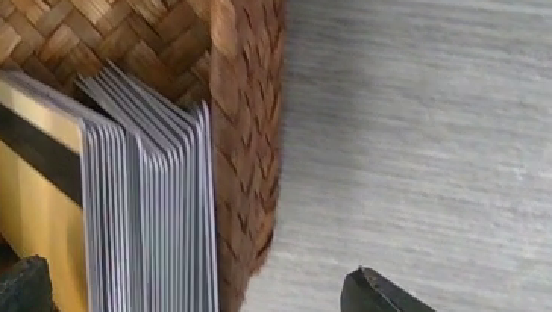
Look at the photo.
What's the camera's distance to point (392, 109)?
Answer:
~194 mm
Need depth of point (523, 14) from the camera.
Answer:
~183 mm
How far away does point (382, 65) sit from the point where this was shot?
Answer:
~191 mm
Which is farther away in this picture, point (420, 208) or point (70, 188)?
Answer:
Point (420, 208)
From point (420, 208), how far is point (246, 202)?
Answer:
~72 mm
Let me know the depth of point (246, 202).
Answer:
~149 mm
